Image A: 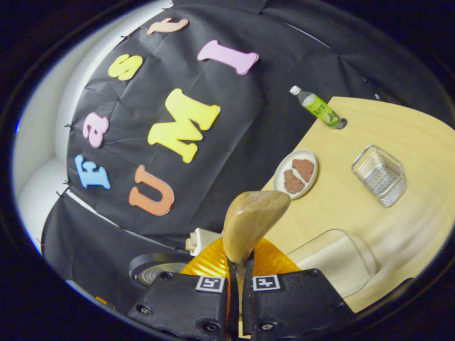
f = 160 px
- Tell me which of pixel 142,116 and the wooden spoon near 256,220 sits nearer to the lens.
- The wooden spoon near 256,220
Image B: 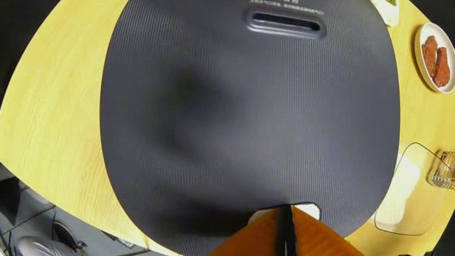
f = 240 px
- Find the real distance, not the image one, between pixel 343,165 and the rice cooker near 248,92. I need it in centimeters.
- Around 8.1 cm
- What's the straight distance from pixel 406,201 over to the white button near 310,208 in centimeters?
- Around 39.9 cm
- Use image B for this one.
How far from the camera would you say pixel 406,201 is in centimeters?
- Around 36.1 cm
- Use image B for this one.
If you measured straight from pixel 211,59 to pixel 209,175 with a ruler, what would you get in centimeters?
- Around 7.2 cm
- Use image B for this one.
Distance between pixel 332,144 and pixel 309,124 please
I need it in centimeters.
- Around 2.2 cm
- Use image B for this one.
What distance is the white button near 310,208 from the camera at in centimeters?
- Around 13.5 cm
